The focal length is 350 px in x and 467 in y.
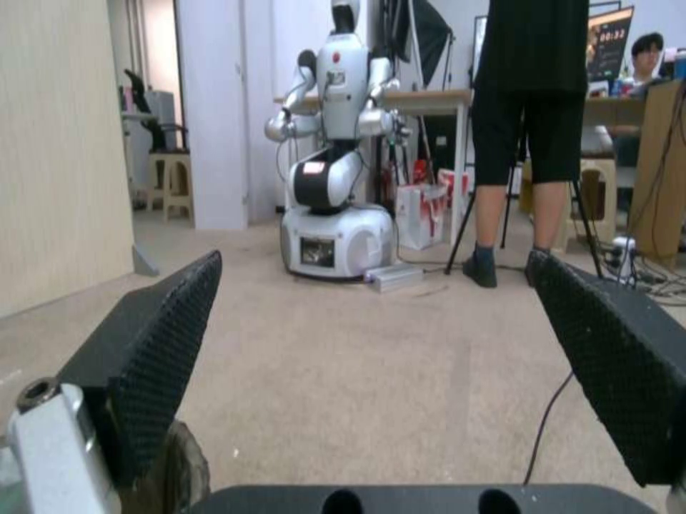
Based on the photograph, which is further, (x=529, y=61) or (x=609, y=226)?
(x=609, y=226)

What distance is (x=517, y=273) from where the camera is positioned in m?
1.662

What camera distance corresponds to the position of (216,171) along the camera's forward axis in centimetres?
237.5

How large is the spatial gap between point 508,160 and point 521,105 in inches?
7.04

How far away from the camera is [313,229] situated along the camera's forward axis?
151.5 cm

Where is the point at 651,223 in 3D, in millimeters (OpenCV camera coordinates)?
(1676, -131, 1915)

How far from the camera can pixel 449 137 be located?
3336mm

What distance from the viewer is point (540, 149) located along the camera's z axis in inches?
59.49

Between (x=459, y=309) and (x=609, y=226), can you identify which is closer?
(x=459, y=309)

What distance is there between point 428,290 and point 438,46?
1843 millimetres

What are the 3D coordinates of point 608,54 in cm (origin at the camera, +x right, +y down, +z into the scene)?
(166.6, -95.8, 221.5)

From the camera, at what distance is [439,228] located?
209.6 cm

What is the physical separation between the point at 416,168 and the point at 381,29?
999mm

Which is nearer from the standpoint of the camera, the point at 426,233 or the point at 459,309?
the point at 459,309

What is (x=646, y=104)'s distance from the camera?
1.965m

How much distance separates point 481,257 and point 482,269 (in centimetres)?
4.4

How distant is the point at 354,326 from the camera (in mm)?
1215

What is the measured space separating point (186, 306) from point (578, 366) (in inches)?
4.18

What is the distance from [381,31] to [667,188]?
1912 millimetres

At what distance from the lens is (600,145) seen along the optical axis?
7.935 ft

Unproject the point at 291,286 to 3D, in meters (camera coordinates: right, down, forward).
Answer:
(-0.244, 0.105, 1.555)
